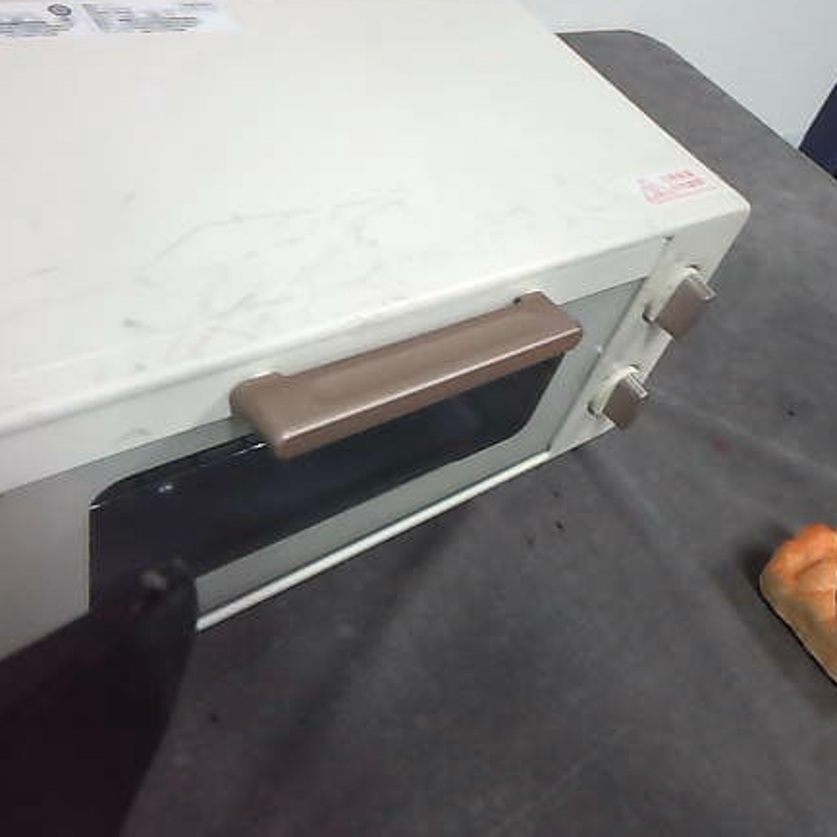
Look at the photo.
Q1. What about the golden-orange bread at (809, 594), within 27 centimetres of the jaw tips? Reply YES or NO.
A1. NO

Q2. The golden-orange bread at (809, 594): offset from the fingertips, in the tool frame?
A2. 16.5 centimetres to the right; 22.4 centimetres down; 32.4 centimetres forward

